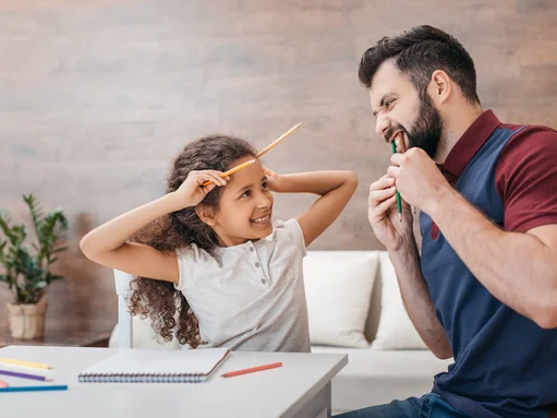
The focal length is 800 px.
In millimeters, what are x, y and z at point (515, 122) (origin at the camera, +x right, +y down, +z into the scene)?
(1061, -386, 3583)

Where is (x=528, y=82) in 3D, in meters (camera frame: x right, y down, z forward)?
(1.12, -0.57, 3.59)

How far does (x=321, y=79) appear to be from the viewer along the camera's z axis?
3824 millimetres

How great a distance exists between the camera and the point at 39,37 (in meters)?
4.21

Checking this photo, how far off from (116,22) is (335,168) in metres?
1.36

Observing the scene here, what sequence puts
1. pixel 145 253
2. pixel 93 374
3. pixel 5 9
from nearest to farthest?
1. pixel 93 374
2. pixel 145 253
3. pixel 5 9

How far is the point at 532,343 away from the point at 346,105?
2.53 m

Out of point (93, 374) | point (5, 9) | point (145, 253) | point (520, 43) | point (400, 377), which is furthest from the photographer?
point (5, 9)

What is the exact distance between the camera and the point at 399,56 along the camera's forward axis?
1731mm

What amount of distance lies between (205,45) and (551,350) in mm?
2932

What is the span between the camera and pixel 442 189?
138 cm

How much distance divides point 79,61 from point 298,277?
253 cm

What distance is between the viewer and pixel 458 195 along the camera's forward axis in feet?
4.50

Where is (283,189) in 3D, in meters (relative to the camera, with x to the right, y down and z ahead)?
(0.02, -0.05, 2.24)

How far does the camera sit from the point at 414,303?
1739mm

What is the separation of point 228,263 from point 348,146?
187 cm

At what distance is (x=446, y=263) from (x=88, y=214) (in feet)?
9.55

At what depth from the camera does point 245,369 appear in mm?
1477

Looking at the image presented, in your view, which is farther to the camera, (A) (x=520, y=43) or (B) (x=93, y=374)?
(A) (x=520, y=43)

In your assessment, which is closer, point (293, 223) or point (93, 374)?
point (93, 374)

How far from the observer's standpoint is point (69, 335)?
13.6 feet

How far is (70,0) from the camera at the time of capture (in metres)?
4.14

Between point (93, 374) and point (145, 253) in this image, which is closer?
point (93, 374)
